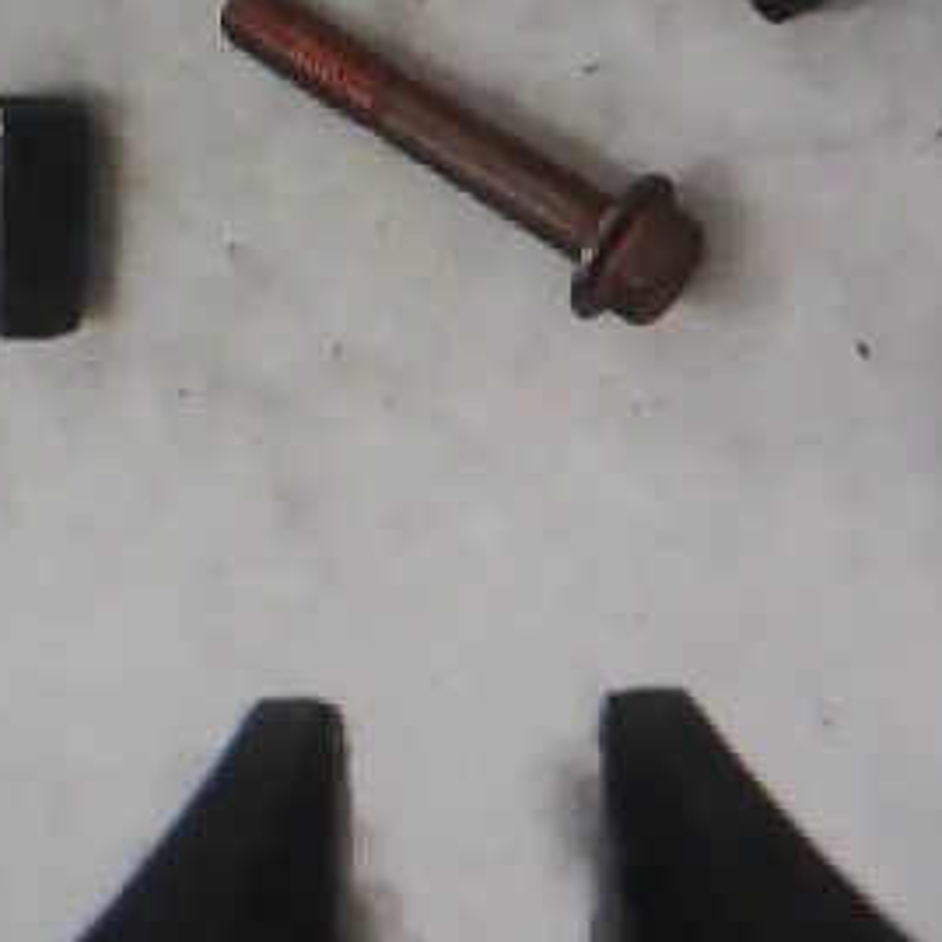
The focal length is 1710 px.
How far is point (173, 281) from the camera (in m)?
0.260
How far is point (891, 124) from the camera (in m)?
0.211
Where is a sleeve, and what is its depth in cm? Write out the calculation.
Pixel: (29, 208)
Edges: (33, 96), (33, 337)
Size in pixels = 337 - 96 = 241 px
True size: about 3.6 cm
Distance from the camera = focal length * true size / size in pixels = 1710 * 3.6 / 241 = 25.5 cm
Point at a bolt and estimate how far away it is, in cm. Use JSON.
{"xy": [460, 155], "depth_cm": 22.4}
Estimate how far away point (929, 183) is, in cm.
21.0
